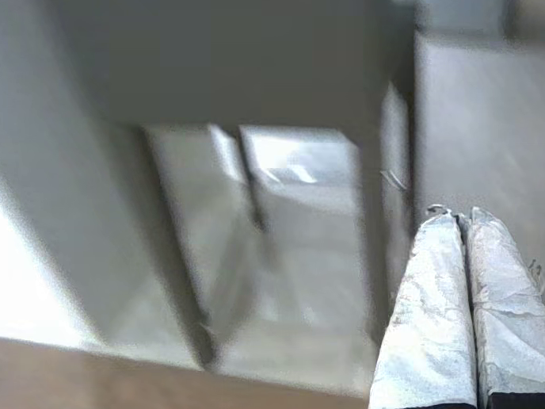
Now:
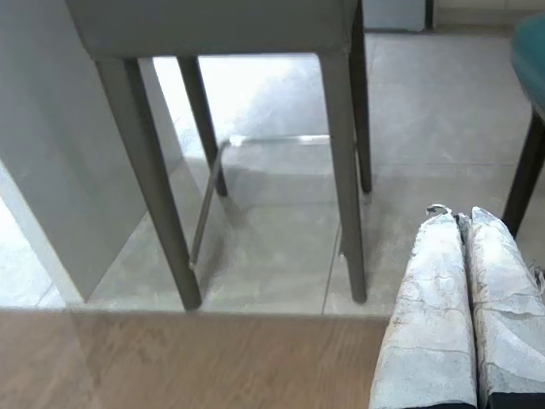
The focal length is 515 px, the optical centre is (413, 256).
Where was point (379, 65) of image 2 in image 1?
[442, 79]
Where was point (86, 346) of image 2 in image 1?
[96, 400]
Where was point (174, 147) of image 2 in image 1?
[218, 167]
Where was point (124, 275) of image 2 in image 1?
[147, 315]
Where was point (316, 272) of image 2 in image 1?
[344, 335]
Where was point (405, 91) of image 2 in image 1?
[471, 115]
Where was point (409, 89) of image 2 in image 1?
[475, 112]
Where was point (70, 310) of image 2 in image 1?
[85, 351]
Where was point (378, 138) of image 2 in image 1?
[434, 171]
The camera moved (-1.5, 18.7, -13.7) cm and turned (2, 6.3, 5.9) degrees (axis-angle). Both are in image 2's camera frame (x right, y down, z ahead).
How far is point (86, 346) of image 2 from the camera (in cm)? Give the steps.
In image 1: (96, 400)
Lens distortion: small
With the camera's turn undone = (96, 400) rotated by (-2, -6.3, -5.9) degrees = (27, 470)
Disparity in y = 470 - 346 = 124 px
Pixels from centre = 470 - 256 = 214 px
Depth = (focal length * move down - pixels from centre * move ahead) / disparity = (515 * 18.7 - 214 * (-13.7)) / 124 = (9630.5 - (-2931.8)) / 124 = 12562.3 / 124 = 101.3 cm
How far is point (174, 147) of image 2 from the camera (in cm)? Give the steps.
In image 1: (218, 167)
Lens distortion: small
With the camera's turn undone = (218, 167) rotated by (-2, -6.3, -5.9) degrees = (144, 206)
Disparity in y = 206 - 147 = 59 px
Pixels from centre = 206 - 256 = -50 px
Depth = (focal length * move down - pixels from centre * move ahead) / disparity = (515 * 18.7 - (-50) * (-13.7)) / 59 = (9630.5 - 685) / 59 = 8945.5 / 59 = 151.6 cm
